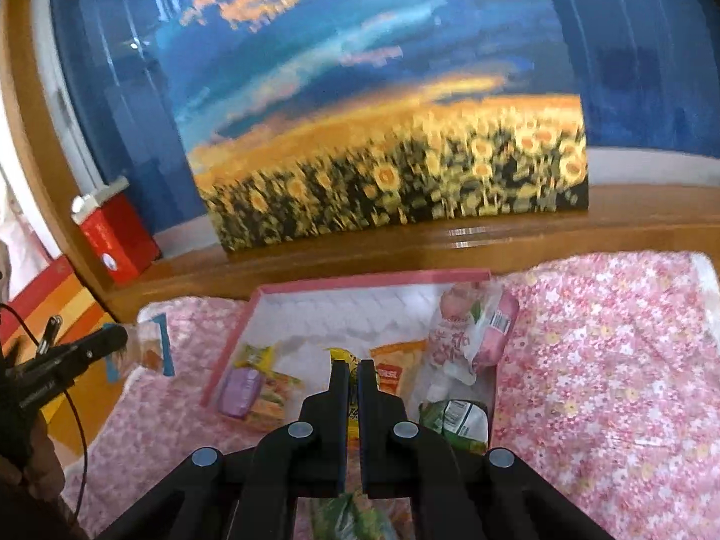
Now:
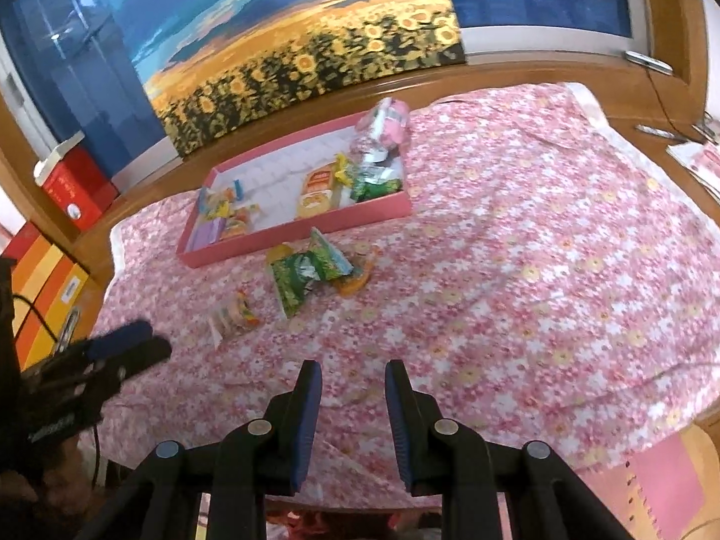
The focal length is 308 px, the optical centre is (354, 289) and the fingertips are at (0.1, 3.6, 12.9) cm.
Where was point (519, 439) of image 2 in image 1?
out of view
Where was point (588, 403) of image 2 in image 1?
out of view
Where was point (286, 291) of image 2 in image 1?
out of view
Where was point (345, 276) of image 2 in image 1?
out of view
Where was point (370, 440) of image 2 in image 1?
out of view
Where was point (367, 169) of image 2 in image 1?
[449, 405]
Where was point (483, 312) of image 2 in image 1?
out of view
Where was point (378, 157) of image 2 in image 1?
[466, 377]
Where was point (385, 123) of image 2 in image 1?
[486, 334]
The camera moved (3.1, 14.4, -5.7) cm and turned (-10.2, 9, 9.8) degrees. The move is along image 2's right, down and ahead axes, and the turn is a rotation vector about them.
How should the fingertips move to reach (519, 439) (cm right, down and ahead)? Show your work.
In image 1: out of view, so can't triangulate
Depth by eye ~ 13.0 cm
Right of the camera ~ 8.6 cm
Down from the camera ~ 7.9 cm
From the fingertips = (right, down, depth) - fingertips = (8.6, 7.9, 13.0) - (0.1, 3.6, 12.9) = (8.5, 4.3, 0.1) cm
Between the fingers? no
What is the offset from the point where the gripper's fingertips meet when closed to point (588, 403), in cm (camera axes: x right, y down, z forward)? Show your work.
In image 1: out of view, so can't triangulate
Depth by eye ~ 12.6 cm
Right of the camera ~ 13.0 cm
Down from the camera ~ 6.4 cm
From the fingertips = (right, down, depth) - fingertips = (13.0, 6.4, 12.6) - (0.1, 3.6, 12.9) = (12.9, 2.8, -0.3) cm
Between the fingers? no
